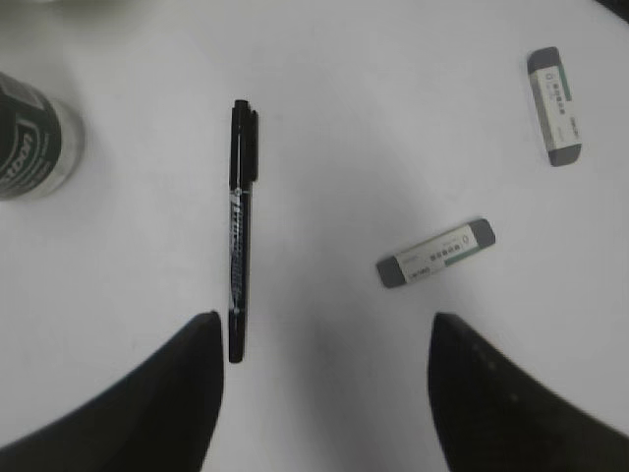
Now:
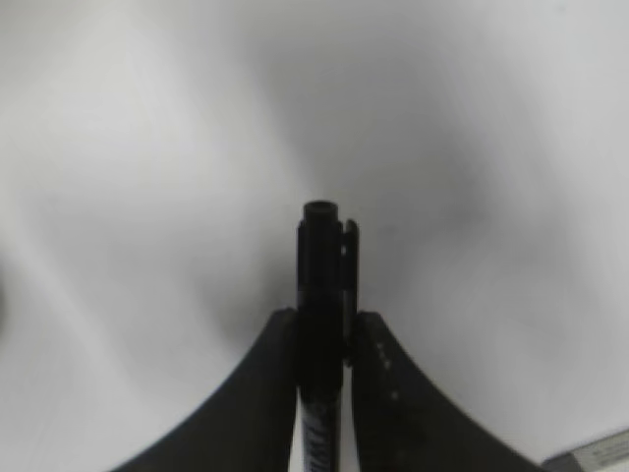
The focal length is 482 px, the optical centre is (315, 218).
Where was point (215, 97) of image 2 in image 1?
[197, 50]
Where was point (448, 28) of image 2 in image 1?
[293, 26]
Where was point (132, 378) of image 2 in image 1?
[141, 193]
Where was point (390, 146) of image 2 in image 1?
[273, 74]
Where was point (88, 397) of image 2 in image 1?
[116, 204]
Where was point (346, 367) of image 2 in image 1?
[253, 185]
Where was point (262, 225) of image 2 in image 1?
[214, 110]
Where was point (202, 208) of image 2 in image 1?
[187, 100]
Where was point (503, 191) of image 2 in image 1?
[325, 97]
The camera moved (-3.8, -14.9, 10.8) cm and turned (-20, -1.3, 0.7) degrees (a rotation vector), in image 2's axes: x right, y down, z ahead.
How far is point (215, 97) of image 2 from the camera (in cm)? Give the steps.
In image 1: (197, 50)
Lens distortion: small
With the camera's turn undone = (197, 50) rotated by (20, 1.3, -0.7) degrees = (181, -171)
Disparity in y = -171 − 97 = -268 px
Pixels from centre = -171 − 218 = -389 px
Depth = (focal length × move down − pixels from centre × move ahead) ÷ disparity = (482 × (-14.9) − (-389) × 10.8) ÷ (-268) = (-7181.8 − (-4201.2)) ÷ (-268) = -2980.6 ÷ (-268) = 11.1 cm
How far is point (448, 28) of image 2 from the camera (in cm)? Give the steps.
In image 1: (293, 26)
Lens distortion: small
With the camera's turn undone = (293, 26) rotated by (20, 1.3, -0.7) degrees = (296, -211)
Disparity in y = -211 − 28 = -239 px
Pixels from centre = -211 − 218 = -429 px
Depth = (focal length × move down − pixels from centre × move ahead) ÷ disparity = (482 × (-14.9) − (-429) × 10.8) ÷ (-239) = (-7181.8 − (-4633.2)) ÷ (-239) = -2548.6 ÷ (-239) = 10.7 cm
